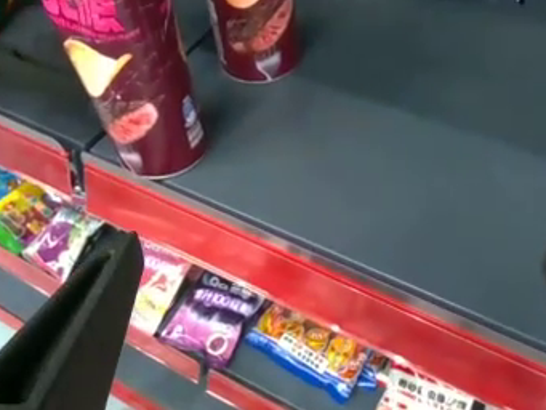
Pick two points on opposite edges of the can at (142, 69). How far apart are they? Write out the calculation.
Actual size: about 6.0 cm
Edge pixels: (84, 83), (187, 59)
Size in pixels = sqrt((187 - 84)^2 + (83 - 59)^2) = 106 px
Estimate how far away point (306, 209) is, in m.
0.34
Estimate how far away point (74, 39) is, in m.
0.28
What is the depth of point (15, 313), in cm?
126.6
